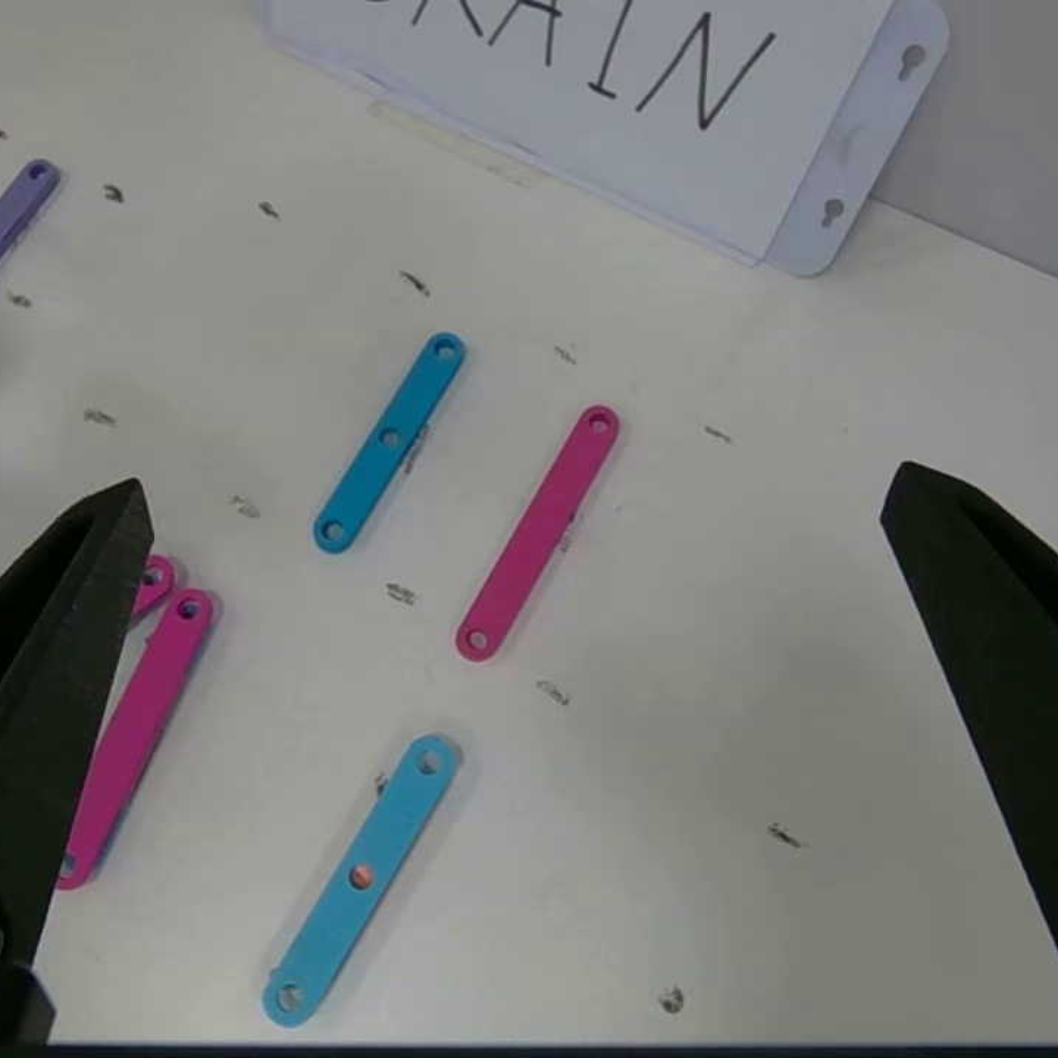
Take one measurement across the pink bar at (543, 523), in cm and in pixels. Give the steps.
Real span ≈ 13.0 cm
Opposite edges: (467, 659), (609, 408)
Span in the image = sqrt((609 - 467)^2 + (659 - 408)^2) = 288 px
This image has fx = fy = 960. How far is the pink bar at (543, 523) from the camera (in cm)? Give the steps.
Depth = focal length * real span / span in the image = 960 * 13.0 / 288 = 43.3 cm
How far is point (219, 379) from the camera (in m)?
0.457
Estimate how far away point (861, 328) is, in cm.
44.1
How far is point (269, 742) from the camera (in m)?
0.396
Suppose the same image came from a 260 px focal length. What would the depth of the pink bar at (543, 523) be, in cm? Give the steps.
Depth = focal length * real span / span in the image = 260 * 13.0 / 288 = 11.7 cm
